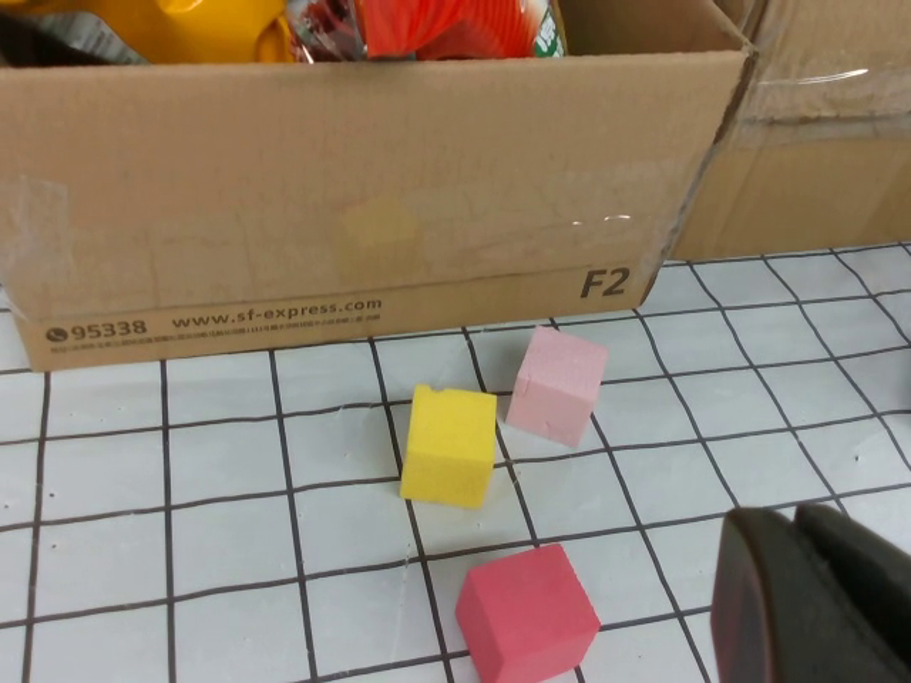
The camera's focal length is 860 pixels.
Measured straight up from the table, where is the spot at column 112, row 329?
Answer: Its height is 2.8 centimeters.
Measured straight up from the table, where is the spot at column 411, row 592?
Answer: Its height is 0.0 centimeters.
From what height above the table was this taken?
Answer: The camera is at 32.4 centimeters.
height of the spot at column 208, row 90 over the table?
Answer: Its height is 15.2 centimeters.
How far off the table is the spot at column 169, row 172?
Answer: Its height is 11.7 centimeters.
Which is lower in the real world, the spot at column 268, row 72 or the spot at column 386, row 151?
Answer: It's the spot at column 386, row 151.
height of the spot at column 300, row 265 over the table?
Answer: It's 6.1 centimeters up.
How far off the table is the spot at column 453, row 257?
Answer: Its height is 5.7 centimeters.
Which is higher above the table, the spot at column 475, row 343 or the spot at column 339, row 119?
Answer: It's the spot at column 339, row 119.
